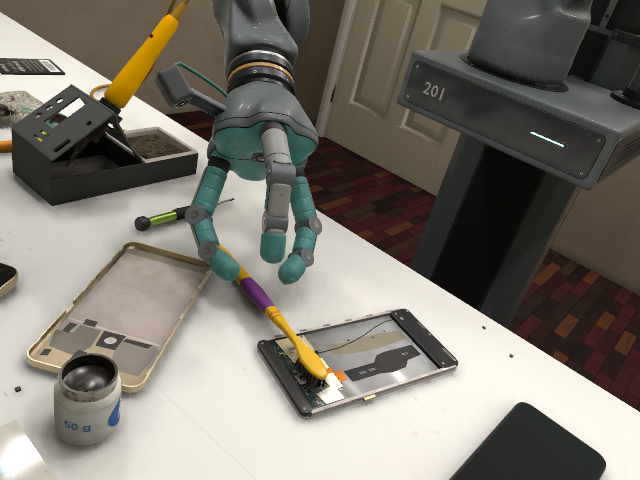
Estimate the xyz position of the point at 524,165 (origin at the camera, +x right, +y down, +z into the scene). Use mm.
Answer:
(377, -137, 1009)

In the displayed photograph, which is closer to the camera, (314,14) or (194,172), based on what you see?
(194,172)

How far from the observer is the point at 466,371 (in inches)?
17.24

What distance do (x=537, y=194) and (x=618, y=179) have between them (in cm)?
146.1

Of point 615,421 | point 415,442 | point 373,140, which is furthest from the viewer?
point 373,140

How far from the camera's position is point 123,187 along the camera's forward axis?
551 mm

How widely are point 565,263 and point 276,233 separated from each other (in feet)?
7.451

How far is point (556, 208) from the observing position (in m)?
1.006

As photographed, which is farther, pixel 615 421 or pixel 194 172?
pixel 194 172

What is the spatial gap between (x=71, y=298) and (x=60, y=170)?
200mm

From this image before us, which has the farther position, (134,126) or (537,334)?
(537,334)

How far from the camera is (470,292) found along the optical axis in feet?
3.778

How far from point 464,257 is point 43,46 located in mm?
861

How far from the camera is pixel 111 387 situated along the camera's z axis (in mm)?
297

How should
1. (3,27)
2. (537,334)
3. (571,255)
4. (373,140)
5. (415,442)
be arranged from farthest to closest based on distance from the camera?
(373,140)
(571,255)
(537,334)
(3,27)
(415,442)

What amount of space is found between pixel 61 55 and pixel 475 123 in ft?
2.104

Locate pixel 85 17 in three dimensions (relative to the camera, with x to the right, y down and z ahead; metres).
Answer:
(-0.951, -0.902, 2.219)

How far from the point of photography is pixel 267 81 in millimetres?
457

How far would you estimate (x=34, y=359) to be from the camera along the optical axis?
1.141 feet

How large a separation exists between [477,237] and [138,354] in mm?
863

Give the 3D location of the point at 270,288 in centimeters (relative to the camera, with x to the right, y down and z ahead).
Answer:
(-4.3, 4.2, 47.1)

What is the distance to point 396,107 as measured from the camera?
2.670 meters

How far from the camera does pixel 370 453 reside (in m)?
0.348
